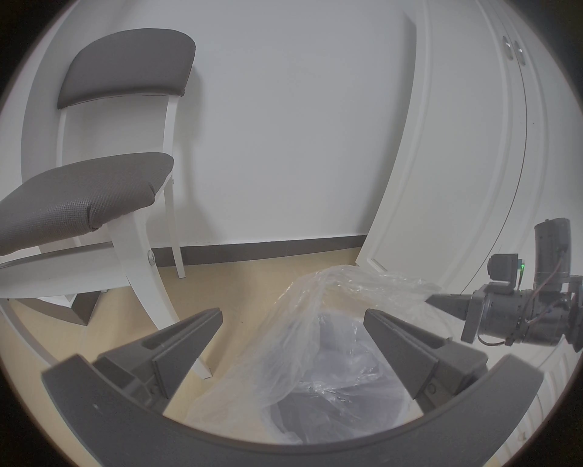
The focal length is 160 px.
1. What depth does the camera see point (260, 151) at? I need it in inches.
19 inches
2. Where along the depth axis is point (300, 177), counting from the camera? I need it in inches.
23 inches
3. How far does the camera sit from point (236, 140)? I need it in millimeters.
436 millimeters
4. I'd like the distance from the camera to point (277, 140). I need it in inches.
19 inches
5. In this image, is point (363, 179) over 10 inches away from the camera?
yes
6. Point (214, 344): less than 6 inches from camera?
no
